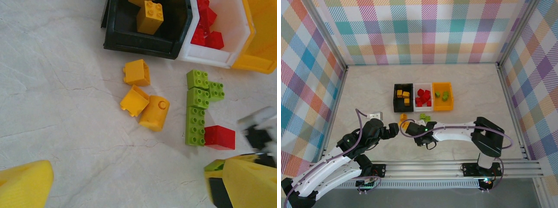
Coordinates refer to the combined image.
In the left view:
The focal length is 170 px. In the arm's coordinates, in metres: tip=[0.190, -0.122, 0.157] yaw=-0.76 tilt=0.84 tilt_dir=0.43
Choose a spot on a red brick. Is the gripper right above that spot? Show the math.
Red brick: pixel (219, 137)
Where the gripper would land: (94, 162)
Error right in the image ≈ 0.186 m
Error up in the image ≈ 0.036 m
Image right, in the arm's axes = (cos(yaw), sin(yaw)) = (cos(-0.76), sin(-0.76)) = (0.725, -0.689)
Image up, in the arm's axes = (-sin(yaw), cos(yaw)) = (0.689, 0.725)
Move = error right × image right + error up × image up = 0.186 × (0.725, -0.689) + 0.036 × (0.689, 0.725) = (0.160, -0.102) m
Goal = tip + move = (0.190, -0.122) + (0.160, -0.102) = (0.350, -0.224) m
Length of the move = √(0.160² + (-0.102)²) = 0.190 m
Lined up (within 0.02 m)? 0.190 ≥ 0.02, so no
